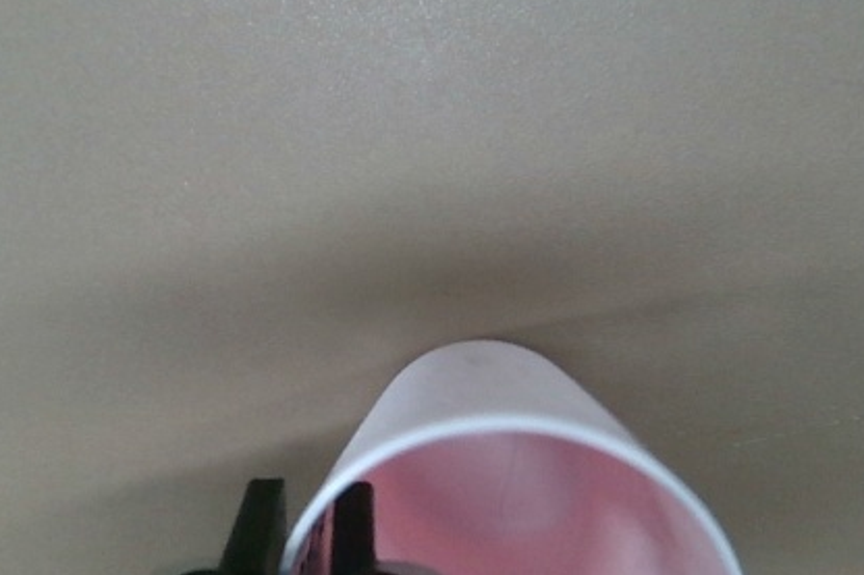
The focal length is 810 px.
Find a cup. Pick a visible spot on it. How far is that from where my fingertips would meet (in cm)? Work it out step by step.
Where the fingertips would meet: at (307, 531), depth ~ 16.4 cm
Cup: at (509, 482), depth ~ 20.5 cm
Forward = object depth - fingertip depth = 20.5 - 16.4 = 4.1 cm
Right of the fingertips ~ 4.9 cm
Down from the fingertips ~ 0.3 cm
Distance = sqrt(forward**2 + right**2 + down**2) = sqrt(4.1**2 + 4.9**2 + 0.3**2) = 6.4 cm
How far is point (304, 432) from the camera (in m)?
0.210
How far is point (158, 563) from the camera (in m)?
0.219
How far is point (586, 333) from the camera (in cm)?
20.0
